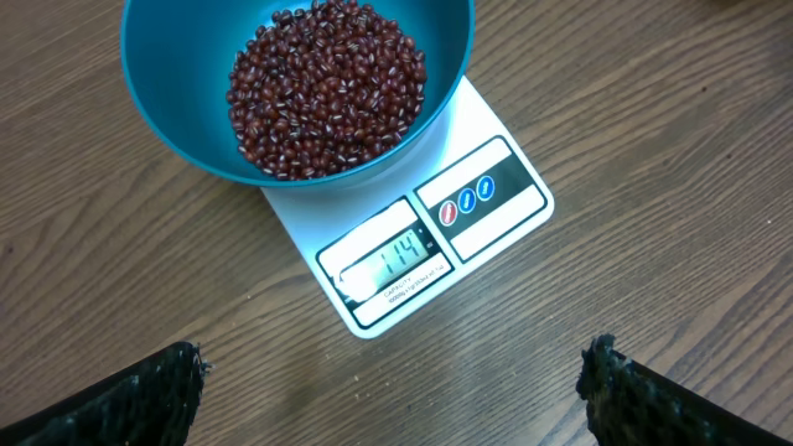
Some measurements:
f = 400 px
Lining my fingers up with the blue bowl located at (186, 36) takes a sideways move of 5 in to the left.
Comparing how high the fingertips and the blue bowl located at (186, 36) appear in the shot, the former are lower.
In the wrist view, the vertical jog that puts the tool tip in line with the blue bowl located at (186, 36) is 3 in up.
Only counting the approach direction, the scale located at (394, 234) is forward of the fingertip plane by 6 in.
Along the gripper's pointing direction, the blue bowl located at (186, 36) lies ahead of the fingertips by 7 in.
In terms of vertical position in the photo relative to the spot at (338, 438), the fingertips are further up.
